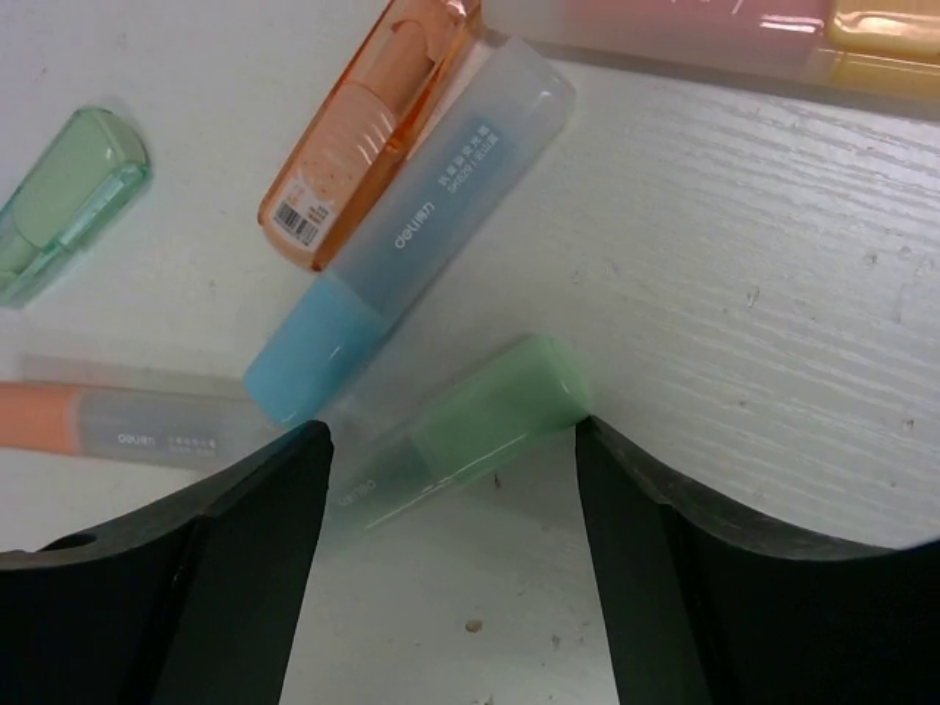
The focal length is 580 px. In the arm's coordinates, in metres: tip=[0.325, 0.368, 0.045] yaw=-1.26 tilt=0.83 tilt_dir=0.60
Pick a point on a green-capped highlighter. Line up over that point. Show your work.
Green-capped highlighter: at (93, 168)
Going straight down, the gripper lands at: (459, 427)
Gap right in the picture ≈ -0.110 m
Gap up in the picture ≈ 0.074 m
Picture right, in the arm's axes = (cos(yaw), sin(yaw)) = (cos(-1.26), sin(-1.26)) = (0.306, -0.952)
Picture up, in the arm's axes = (-sin(yaw), cos(yaw)) = (0.952, 0.306)
Move = gap right * picture right + gap up * picture up = -0.110 * (0.306, -0.952) + 0.074 * (0.952, 0.306) = (0.037, 0.127) m
New position = tip + move = (0.325, 0.368) + (0.037, 0.127) = (0.362, 0.495) m
Distance to move = sqrt(0.037^2 + 0.127^2) = 0.132 m
Lined up already (within 0.02 m)? 0.132 >= 0.02, so no
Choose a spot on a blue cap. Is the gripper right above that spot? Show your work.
Blue cap: at (331, 334)
Going straight down, the gripper lands at: (459, 427)
Gap right in the picture ≈ -0.032 m
Gap up in the picture ≈ 0.025 m
Picture right, in the arm's axes = (cos(yaw), sin(yaw)) = (cos(-1.26), sin(-1.26)) = (0.306, -0.952)
Picture up, in the arm's axes = (-sin(yaw), cos(yaw)) = (0.952, 0.306)
Move = gap right * picture right + gap up * picture up = -0.032 * (0.306, -0.952) + 0.025 * (0.952, 0.306) = (0.014, 0.038) m
New position = tip + move = (0.325, 0.368) + (0.014, 0.038) = (0.339, 0.406) m
Distance to move = sqrt(0.014^2 + 0.038^2) = 0.040 m
Lined up (within 0.02 m)? 0.040 >= 0.02, so no
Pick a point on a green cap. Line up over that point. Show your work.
Green cap: at (526, 395)
Going straight down, the gripper lands at: (459, 427)
Gap right in the picture ≈ 0.018 m
Gap up in the picture ≈ 0.009 m
Picture right, in the arm's axes = (cos(yaw), sin(yaw)) = (cos(-1.26), sin(-1.26)) = (0.306, -0.952)
Picture up, in the arm's axes = (-sin(yaw), cos(yaw)) = (0.952, 0.306)
Move = gap right * picture right + gap up * picture up = 0.018 * (0.306, -0.952) + 0.009 * (0.952, 0.306) = (0.014, -0.014) m
New position = tip + move = (0.325, 0.368) + (0.014, -0.014) = (0.339, 0.354) m
Distance to move = sqrt(0.014^2 + (-0.014)^2) = 0.01980 m
Lined up already (within 0.02 m)? 0.01980 < 0.02, so yes
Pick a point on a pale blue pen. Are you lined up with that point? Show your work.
Pale blue pen: at (514, 106)
Going straight down, the gripper lands at: (459, 427)
Gap right in the picture ≈ 0.017 m
Gap up in the picture ≈ 0.080 m
Picture right, in the arm's axes = (cos(yaw), sin(yaw)) = (cos(-1.26), sin(-1.26)) = (0.306, -0.952)
Picture up, in the arm's axes = (-sin(yaw), cos(yaw)) = (0.952, 0.306)
Move = gap right * picture right + gap up * picture up = 0.017 * (0.306, -0.952) + 0.080 * (0.952, 0.306) = (0.081, 0.008) m
New position = tip + move = (0.325, 0.368) + (0.081, 0.008) = (0.406, 0.376) m
Distance to move = sqrt(0.081^2 + 0.008^2) = 0.081 m
Lined up (within 0.02 m)? 0.081 >= 0.02, so no
